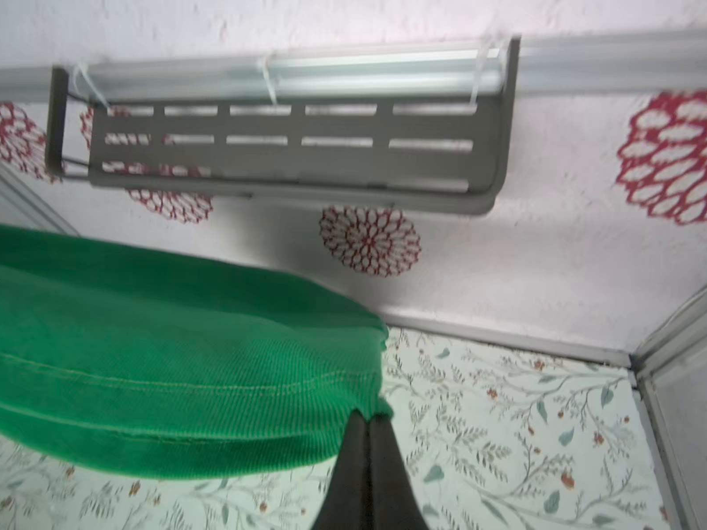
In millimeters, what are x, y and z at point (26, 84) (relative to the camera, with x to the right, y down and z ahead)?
(-424, -221, 406)

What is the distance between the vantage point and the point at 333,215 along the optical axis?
0.461m

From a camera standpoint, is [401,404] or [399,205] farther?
[401,404]

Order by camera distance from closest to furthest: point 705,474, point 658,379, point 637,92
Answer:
point 637,92
point 705,474
point 658,379

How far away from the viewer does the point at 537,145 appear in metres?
0.292

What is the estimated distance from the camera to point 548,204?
33.6 cm

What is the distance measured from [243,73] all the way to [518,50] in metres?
0.249

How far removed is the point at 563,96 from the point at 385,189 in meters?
0.179

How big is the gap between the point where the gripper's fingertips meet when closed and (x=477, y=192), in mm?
212

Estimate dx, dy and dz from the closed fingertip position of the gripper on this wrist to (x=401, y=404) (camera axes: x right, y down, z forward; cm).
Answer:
(7.4, 16.1, 38.0)

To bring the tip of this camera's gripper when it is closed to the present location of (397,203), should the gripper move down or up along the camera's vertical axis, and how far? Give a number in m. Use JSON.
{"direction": "up", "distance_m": 0.101}

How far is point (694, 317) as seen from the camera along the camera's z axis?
14.33 inches

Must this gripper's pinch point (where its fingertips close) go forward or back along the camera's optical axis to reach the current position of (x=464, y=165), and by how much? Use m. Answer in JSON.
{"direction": "forward", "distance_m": 0.155}

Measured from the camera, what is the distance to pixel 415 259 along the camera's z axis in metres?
0.476

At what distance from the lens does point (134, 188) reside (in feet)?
1.194

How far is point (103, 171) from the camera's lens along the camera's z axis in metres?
0.378

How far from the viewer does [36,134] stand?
0.518 meters

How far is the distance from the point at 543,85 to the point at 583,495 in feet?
1.507

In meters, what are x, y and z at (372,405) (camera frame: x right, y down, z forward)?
(0.006, 0.041, 0.093)

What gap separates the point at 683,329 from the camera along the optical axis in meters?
0.379

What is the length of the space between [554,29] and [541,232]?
0.218 meters

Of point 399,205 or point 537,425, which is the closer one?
point 399,205

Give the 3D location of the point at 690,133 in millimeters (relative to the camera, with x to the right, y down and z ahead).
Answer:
(303, -111, 244)

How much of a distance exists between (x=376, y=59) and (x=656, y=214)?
339mm

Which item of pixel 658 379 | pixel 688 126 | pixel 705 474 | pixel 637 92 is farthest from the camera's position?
pixel 658 379

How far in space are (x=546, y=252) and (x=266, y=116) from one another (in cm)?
38.3

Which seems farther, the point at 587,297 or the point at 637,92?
the point at 587,297
